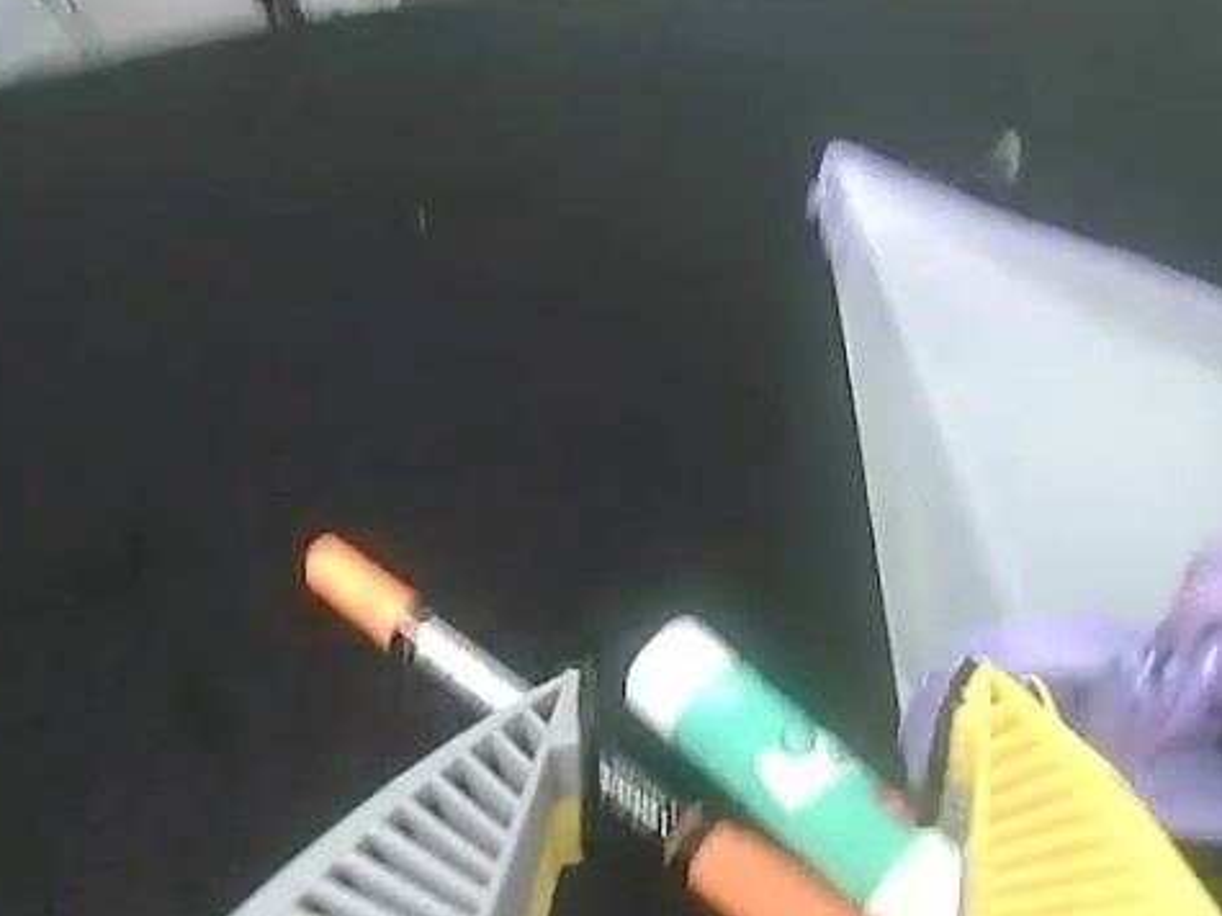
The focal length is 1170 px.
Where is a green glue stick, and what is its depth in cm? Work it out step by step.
Pixel: (798, 780)
Edges: (776, 838), (852, 754)
Span in the image = sqrt((852 - 776)**2 + (838 - 754)**2) = 113 px
Physical span ~ 2.1 cm
Distance from the camera = focal length * physical span / span in the image = 1170 * 2.1 / 113 = 21.7 cm
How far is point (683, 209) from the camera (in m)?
0.368
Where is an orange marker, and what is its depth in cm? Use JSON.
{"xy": [734, 870], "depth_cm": 21.1}
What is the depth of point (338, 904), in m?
0.094
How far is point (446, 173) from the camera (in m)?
0.368
